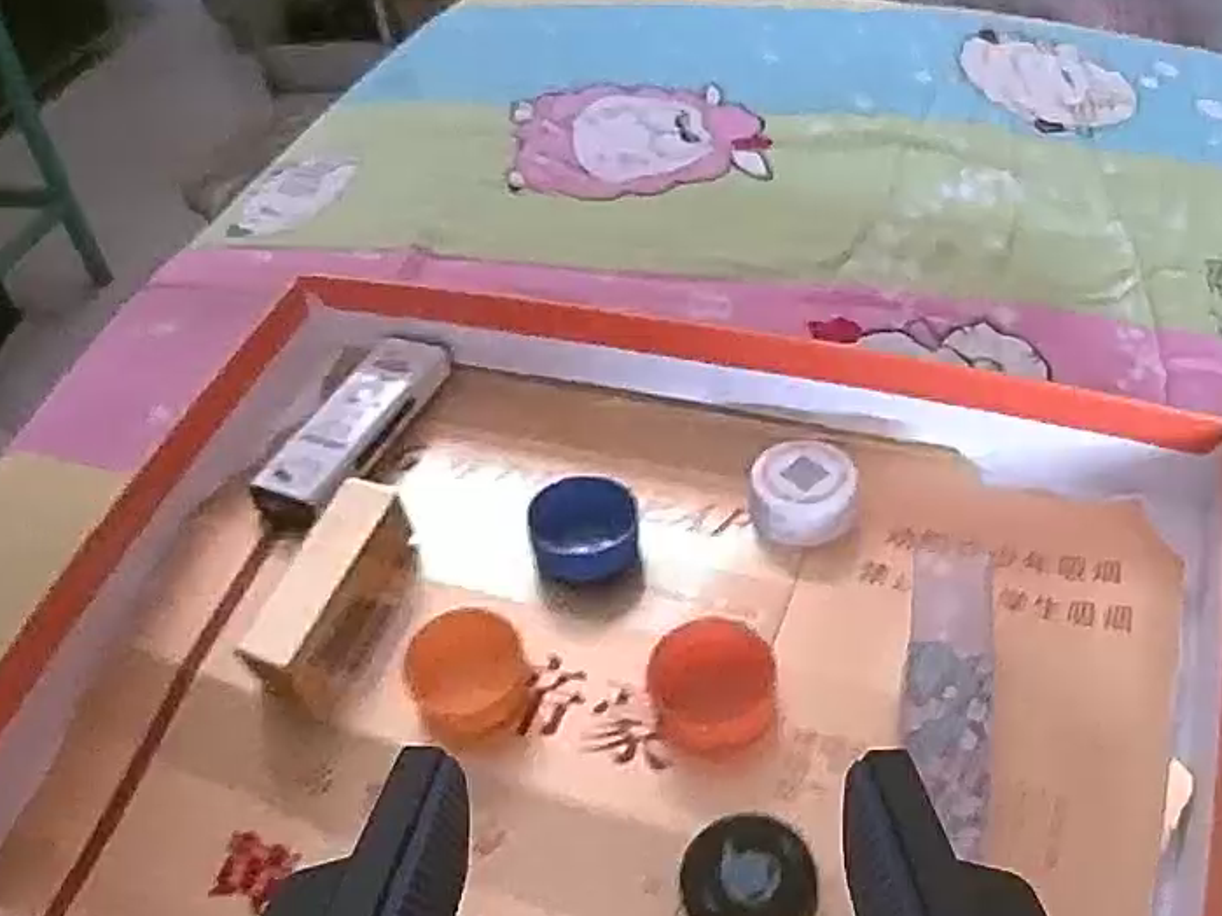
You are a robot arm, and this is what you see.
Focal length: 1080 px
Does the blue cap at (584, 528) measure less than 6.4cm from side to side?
yes
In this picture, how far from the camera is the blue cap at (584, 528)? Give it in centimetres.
around 28.3cm
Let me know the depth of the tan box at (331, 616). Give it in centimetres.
around 26.8cm
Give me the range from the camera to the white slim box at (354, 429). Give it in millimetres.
around 317mm
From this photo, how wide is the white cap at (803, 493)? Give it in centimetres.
around 2.9cm
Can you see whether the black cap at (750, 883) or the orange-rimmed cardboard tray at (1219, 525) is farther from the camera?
the orange-rimmed cardboard tray
